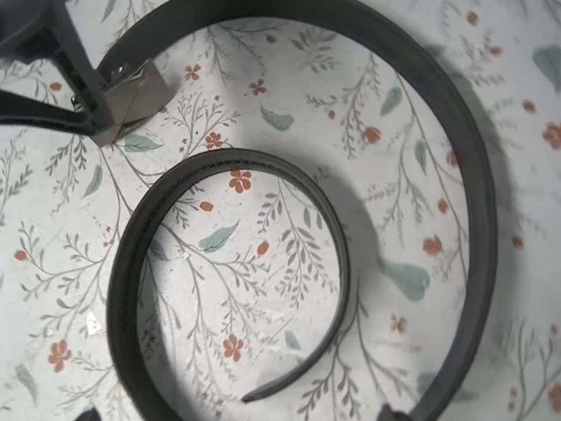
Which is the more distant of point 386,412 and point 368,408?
point 368,408

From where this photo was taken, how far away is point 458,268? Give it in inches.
9.6

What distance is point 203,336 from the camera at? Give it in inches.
9.8

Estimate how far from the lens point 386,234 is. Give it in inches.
10.0

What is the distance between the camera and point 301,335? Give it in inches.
9.6

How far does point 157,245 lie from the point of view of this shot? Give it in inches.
10.5

